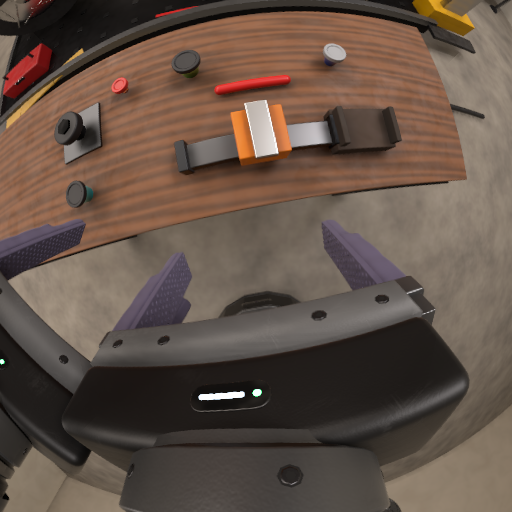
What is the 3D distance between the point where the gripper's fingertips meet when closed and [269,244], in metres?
1.011

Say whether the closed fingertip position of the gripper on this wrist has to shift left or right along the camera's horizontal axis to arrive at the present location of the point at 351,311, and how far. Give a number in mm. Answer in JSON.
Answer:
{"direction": "right", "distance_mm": 30}

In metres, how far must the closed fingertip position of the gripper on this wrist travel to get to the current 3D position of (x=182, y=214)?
0.231

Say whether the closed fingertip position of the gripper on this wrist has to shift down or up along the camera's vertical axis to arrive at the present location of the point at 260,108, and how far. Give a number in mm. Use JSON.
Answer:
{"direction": "up", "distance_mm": 185}

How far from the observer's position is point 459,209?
1.152m

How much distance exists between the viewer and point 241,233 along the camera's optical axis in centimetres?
118.1

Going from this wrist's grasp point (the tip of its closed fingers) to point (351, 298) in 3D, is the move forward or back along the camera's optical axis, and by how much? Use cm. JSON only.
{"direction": "back", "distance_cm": 11.6}

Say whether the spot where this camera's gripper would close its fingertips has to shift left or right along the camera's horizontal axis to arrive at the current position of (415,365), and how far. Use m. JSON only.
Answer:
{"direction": "right", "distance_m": 0.037}

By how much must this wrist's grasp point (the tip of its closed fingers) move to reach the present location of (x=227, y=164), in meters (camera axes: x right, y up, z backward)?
(-0.044, 0.142, -0.173)

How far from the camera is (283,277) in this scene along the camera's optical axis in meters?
1.227

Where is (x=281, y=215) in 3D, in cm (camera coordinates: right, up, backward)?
(12.7, 20.1, -116.4)

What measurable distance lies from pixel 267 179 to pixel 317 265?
3.020 feet

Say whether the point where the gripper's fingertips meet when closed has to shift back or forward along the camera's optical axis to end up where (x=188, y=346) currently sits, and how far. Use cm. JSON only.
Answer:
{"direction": "back", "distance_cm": 11.9}

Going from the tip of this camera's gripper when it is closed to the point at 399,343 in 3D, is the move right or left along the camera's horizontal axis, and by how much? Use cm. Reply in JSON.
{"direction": "right", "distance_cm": 3.7}

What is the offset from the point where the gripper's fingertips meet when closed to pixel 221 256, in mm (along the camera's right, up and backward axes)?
(-174, -7, -1017)

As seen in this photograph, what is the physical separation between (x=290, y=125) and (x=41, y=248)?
0.352m

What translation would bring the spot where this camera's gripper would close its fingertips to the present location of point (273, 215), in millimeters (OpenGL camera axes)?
(89, 196, -979)

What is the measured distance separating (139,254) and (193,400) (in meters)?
1.310

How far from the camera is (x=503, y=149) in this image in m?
1.044

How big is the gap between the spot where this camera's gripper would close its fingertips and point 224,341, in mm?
124
